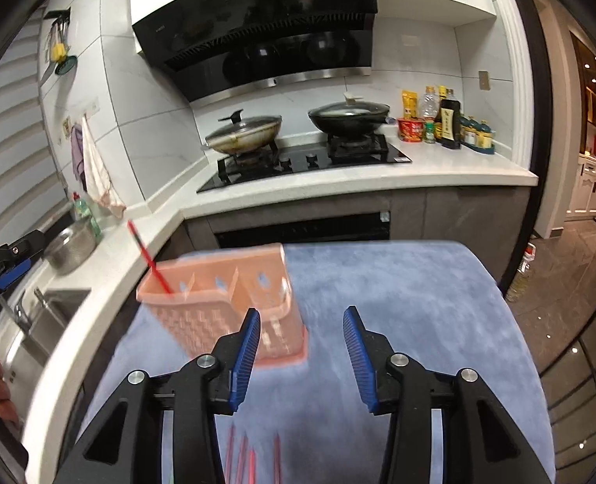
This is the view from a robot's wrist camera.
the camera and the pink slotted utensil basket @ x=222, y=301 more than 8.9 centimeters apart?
Yes

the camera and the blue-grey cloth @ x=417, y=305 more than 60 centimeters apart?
No

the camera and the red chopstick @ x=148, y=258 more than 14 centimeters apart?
Yes

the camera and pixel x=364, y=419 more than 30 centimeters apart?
No

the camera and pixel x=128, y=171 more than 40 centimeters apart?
Yes

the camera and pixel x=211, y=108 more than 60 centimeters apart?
Yes

